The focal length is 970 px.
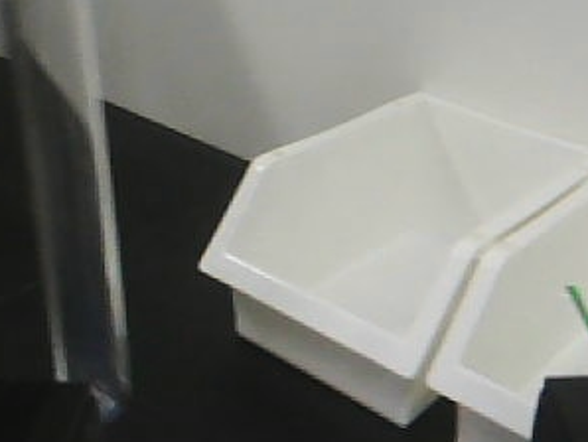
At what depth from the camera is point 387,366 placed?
20.10 inches

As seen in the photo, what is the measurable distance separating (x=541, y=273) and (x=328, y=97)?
0.293 m

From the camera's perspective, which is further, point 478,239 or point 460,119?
point 460,119

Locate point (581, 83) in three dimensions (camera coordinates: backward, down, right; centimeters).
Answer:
(-64.8, -9.2, 19.2)

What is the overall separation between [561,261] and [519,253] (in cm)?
6.6

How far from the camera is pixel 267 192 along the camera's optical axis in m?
0.599

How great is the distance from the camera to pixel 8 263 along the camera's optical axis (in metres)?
0.699

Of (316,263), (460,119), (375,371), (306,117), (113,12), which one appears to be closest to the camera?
(375,371)

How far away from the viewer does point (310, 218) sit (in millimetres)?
636

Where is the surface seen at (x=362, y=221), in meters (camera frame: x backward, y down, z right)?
(-0.684, 0.001, 0.048)

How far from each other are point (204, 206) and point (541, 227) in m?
0.326

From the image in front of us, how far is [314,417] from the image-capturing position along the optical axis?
55.8 centimetres

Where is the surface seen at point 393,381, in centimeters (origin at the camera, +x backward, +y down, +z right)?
(-53.9, 8.8, 5.5)

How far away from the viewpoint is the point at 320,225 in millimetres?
649

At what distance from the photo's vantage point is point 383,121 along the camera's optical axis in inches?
26.78

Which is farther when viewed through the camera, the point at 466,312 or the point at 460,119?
the point at 460,119

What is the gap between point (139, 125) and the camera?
923 millimetres

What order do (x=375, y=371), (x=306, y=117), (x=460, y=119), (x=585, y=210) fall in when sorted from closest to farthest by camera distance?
(x=375, y=371) < (x=585, y=210) < (x=460, y=119) < (x=306, y=117)

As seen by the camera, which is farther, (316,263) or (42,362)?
(316,263)

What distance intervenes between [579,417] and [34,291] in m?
0.602

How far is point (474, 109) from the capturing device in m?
0.707

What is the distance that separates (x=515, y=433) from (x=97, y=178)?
30.8cm

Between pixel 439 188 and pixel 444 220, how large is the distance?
25mm
